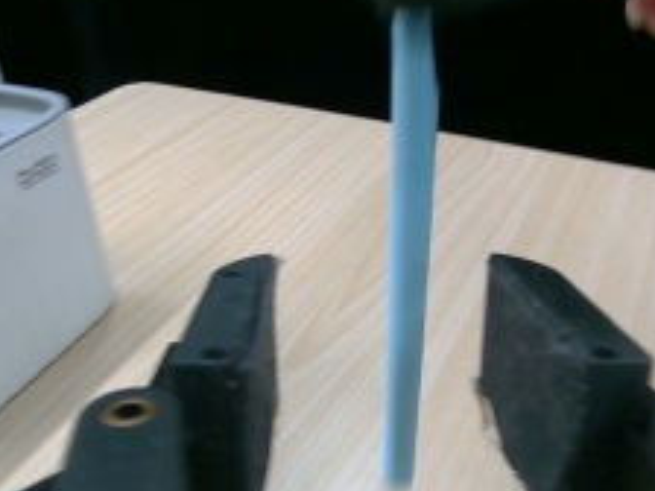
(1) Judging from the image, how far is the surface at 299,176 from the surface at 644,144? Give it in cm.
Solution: 49.0
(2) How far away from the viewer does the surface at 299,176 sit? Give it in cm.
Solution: 44.8
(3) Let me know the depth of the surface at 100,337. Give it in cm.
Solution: 32.0
